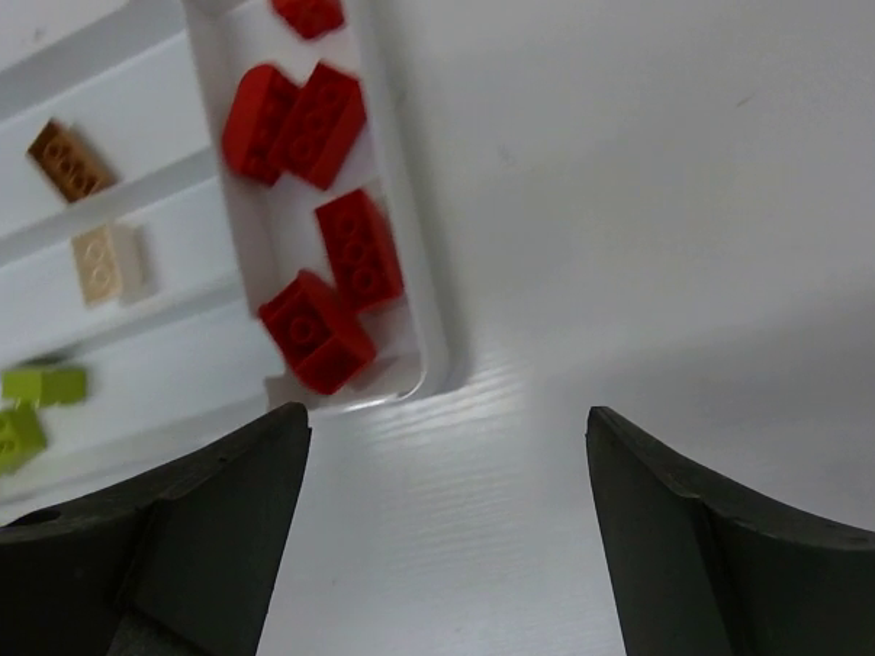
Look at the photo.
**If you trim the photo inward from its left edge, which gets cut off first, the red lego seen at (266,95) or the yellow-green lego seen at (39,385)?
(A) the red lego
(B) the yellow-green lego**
B

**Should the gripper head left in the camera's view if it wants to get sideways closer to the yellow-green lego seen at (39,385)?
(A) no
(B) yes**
B

